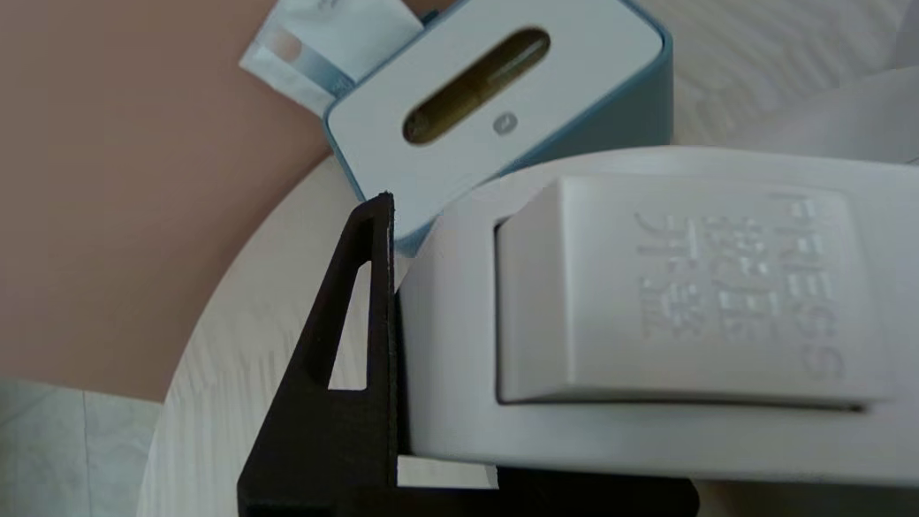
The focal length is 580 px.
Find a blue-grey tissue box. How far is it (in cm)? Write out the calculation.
Position in the image: (502, 95)
Edge pixels: (339, 160), (655, 21)
Apparent size = √((655 - 339)² + (160 - 21)²) = 345 px
True size ≈ 18.0 cm
Distance from the camera = focal length · true size / apparent size = 580 · 18.0 / 345 = 30.3 cm
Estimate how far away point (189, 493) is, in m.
0.414
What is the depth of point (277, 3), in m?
0.361
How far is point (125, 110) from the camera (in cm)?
38.4
